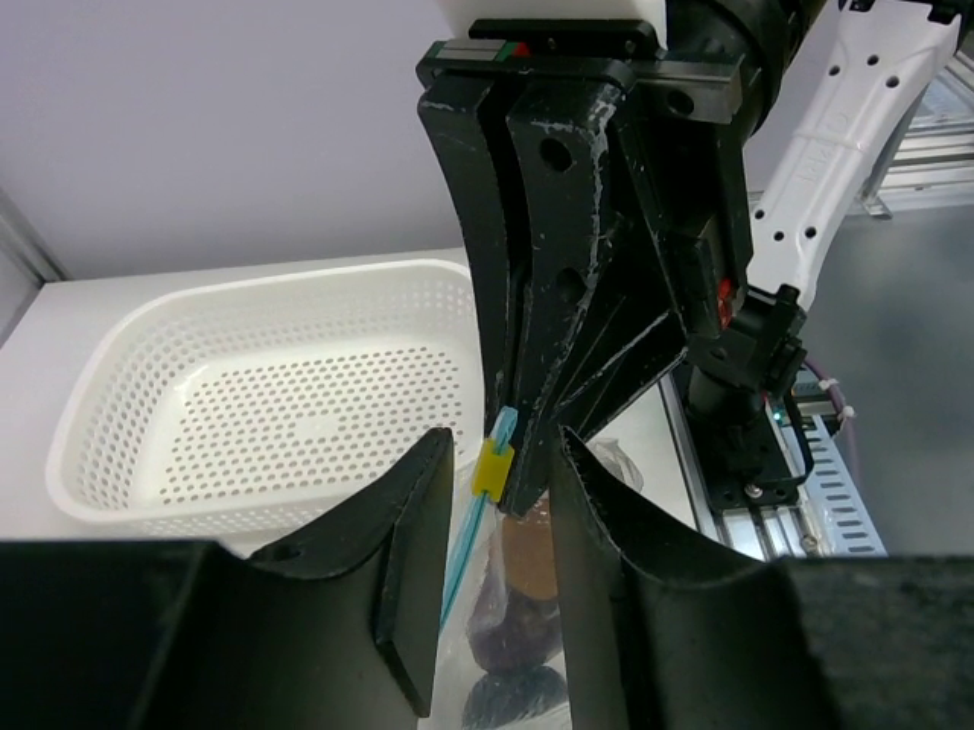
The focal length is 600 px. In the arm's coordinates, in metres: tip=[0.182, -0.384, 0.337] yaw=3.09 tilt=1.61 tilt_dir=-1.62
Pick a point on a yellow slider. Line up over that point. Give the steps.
Yellow slider: pixel (490, 470)
Spot straight below the gripper: (505, 474)
Error right in the picture ≈ -0.004 m
Error up in the picture ≈ 0.001 m
Picture right, in the arm's axes = (cos(yaw), sin(yaw)) = (cos(3.09), sin(3.09)) = (-0.999, 0.052)
Picture up, in the arm's axes = (-sin(yaw), cos(yaw)) = (-0.052, -0.999)
Move = error right * picture right + error up * picture up = -0.004 * (-0.999, 0.052) + 0.001 * (-0.052, -0.999) = (0.004, -0.001) m
Goal = tip + move = (0.182, -0.384) + (0.004, -0.001) = (0.186, -0.385) m
Length of the move = sqrt(0.004^2 + (-0.001)^2) = 0.004 m
Lined up before the move (within 0.02 m)? 0.004 < 0.02, so yes
